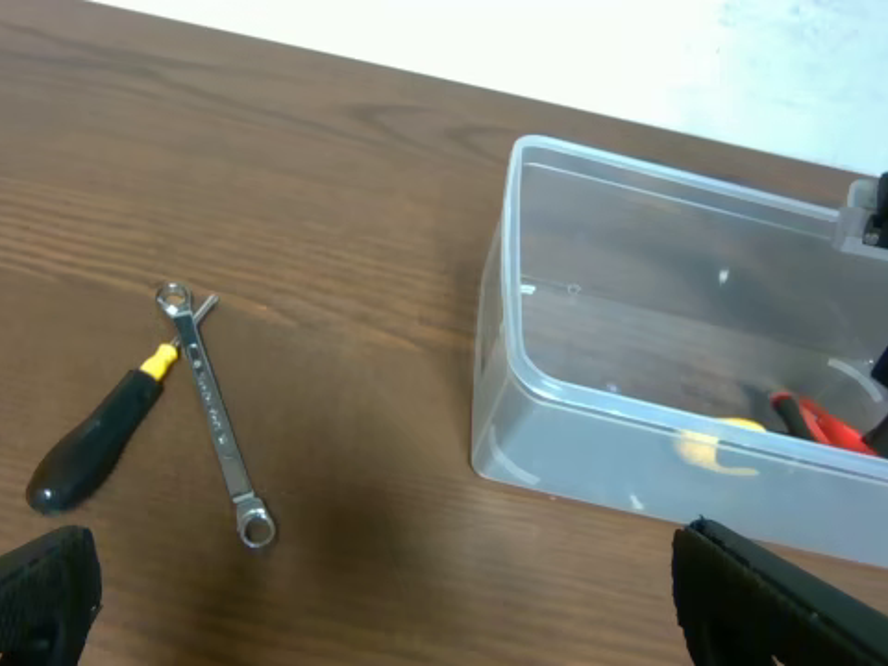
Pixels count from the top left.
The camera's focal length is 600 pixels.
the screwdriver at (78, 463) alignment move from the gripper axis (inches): left: 5.4 and down: 3.8
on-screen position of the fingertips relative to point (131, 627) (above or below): above
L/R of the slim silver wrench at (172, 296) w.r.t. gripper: left
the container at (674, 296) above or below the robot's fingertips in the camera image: above
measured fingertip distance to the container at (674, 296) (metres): 0.374
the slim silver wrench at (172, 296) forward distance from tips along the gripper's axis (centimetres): 25.9
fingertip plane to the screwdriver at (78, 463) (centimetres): 14.3
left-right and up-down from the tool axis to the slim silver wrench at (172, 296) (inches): left: 5.1 and down: 2.5
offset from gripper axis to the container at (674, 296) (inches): right: 7.7 and down: 3.3
